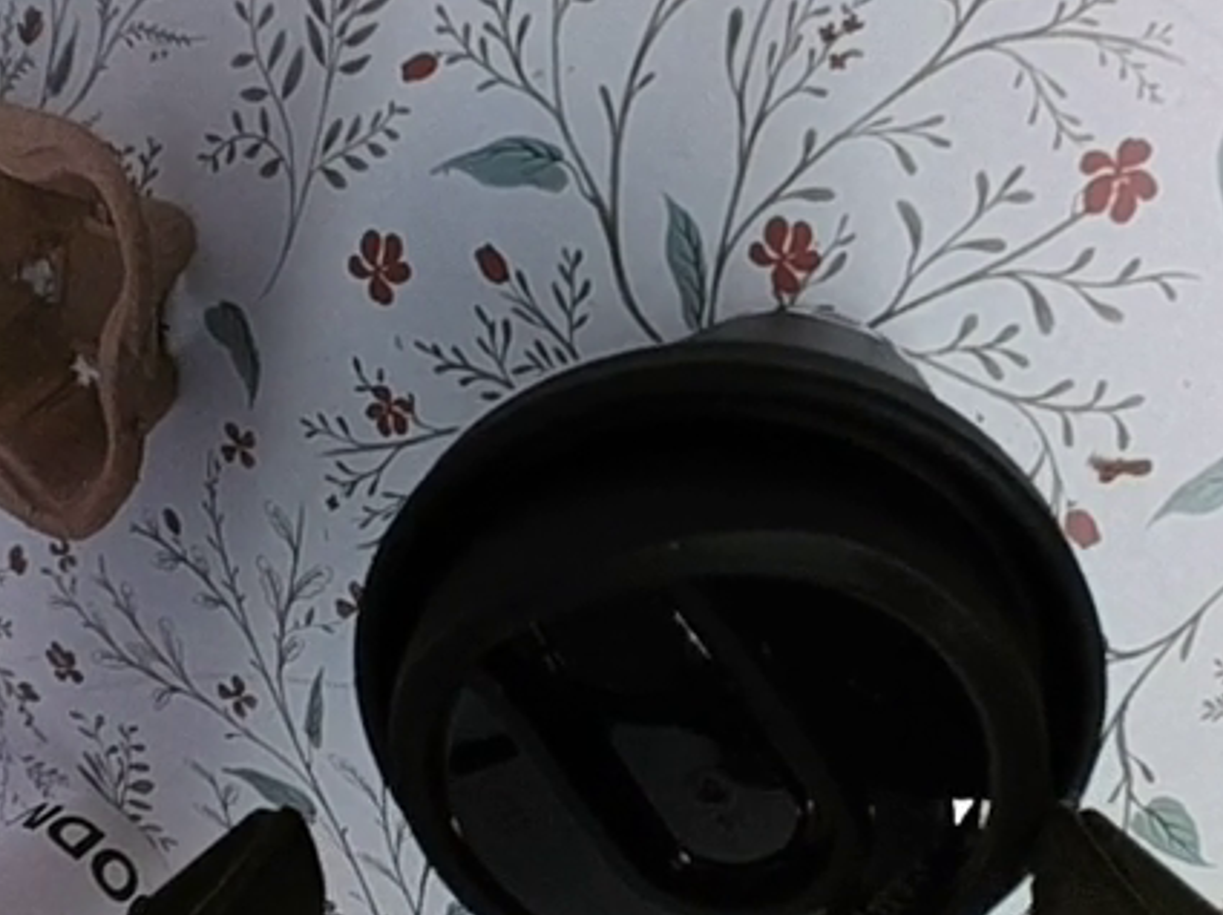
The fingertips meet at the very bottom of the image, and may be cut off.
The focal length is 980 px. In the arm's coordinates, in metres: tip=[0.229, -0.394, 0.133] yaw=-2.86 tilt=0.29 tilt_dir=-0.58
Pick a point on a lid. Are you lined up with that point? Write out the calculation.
Lid: at (732, 663)
Spot straight below the gripper: (682, 846)
Gap right in the image ≈ 0.006 m
Gap up in the image ≈ 0.024 m
Image right, in the arm's axes = (cos(yaw), sin(yaw)) = (cos(-2.86), sin(-2.86)) = (-0.961, -0.278)
Image up, in the arm's axes = (-sin(yaw), cos(yaw)) = (0.278, -0.961)
Move = gap right × image right + gap up × image up = 0.006 × (-0.961, -0.278) + 0.024 × (0.278, -0.961) = (0.001, -0.025) m
Target = tip + move = (0.229, -0.394) + (0.001, -0.025) = (0.230, -0.419) m
Length of the move = √(0.001² + (-0.025)²) = 0.025 m
Lined up (within 0.02 m)? 0.025 ≥ 0.02, so no
